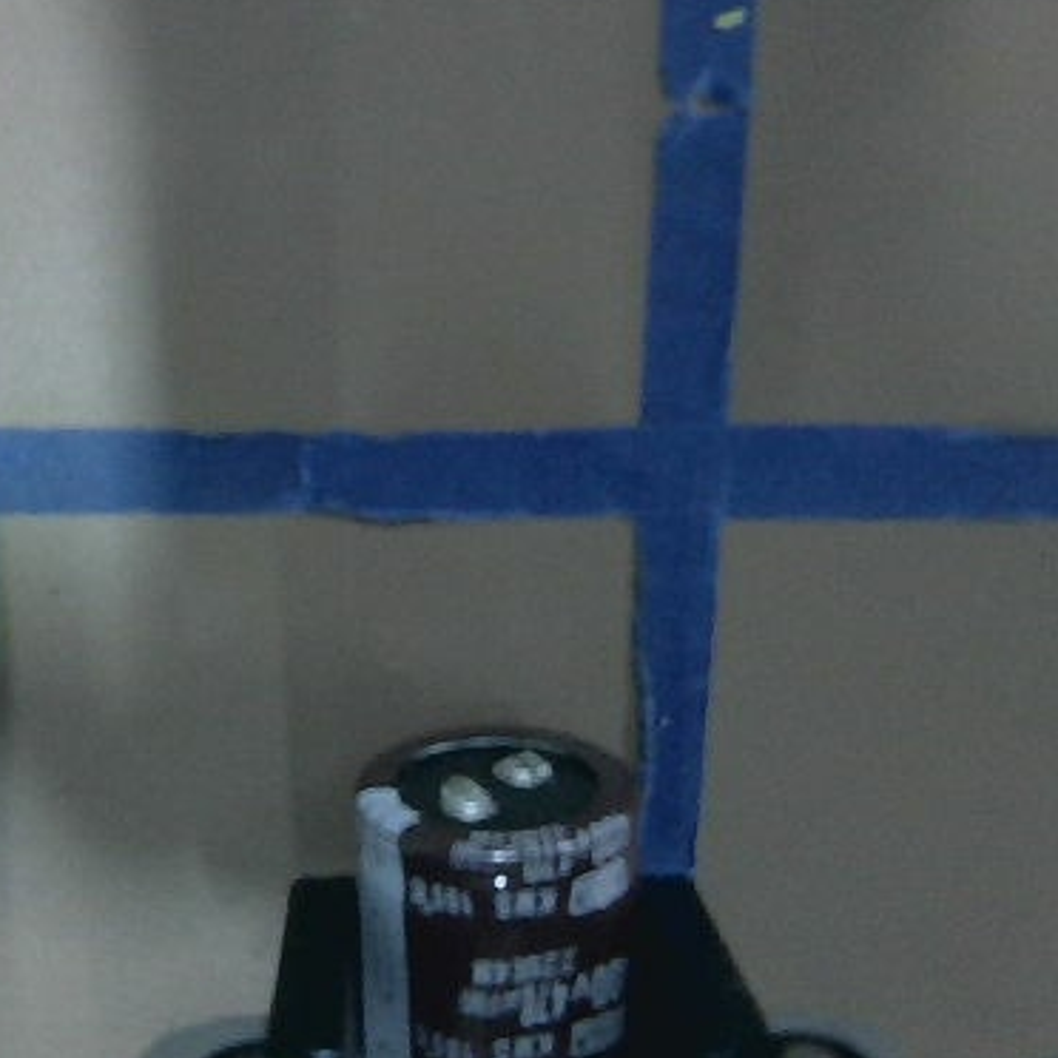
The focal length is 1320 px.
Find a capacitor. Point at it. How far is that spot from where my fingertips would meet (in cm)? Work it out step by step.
Where the fingertips would meet: pixel (487, 957), depth: about 16.0 cm
Capacitor: pixel (496, 834), depth: about 13.1 cm
Forward = object depth - fingertip depth = 13.1 - 16.0 = -2.9 cm
Right of the fingertips: about -0.1 cm
Down from the fingertips: about -2.3 cm
Straight-line distance = sqrt(forward^2 + right^2 + down^2) = sqrt((-2.9)^2 + (-0.1)^2 + (-2.3)^2) = 3.7 cm
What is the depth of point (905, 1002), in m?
0.164
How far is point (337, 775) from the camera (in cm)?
15.5
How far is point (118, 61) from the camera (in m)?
0.137
